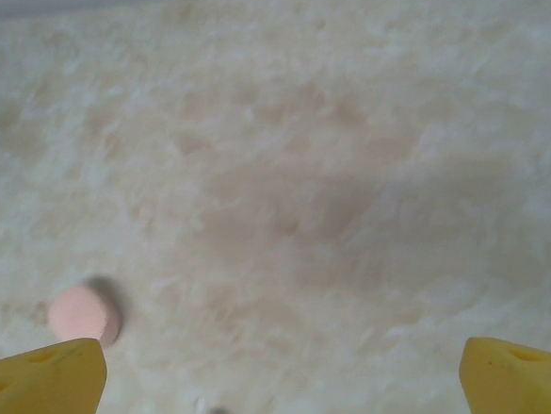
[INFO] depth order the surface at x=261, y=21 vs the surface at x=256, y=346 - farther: the surface at x=261, y=21
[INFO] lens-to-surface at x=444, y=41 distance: 38.9 centimetres
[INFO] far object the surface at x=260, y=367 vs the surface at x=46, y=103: the surface at x=46, y=103
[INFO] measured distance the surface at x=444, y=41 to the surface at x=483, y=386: 39.6 centimetres
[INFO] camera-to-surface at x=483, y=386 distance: 8.3 centimetres
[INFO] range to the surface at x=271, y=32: 44.5 centimetres
